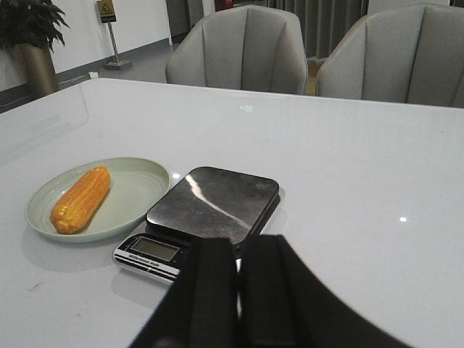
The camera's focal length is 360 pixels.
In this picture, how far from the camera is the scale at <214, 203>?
around 450 millimeters
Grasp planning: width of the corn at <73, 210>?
around 46 millimeters
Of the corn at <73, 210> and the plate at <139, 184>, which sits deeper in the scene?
the plate
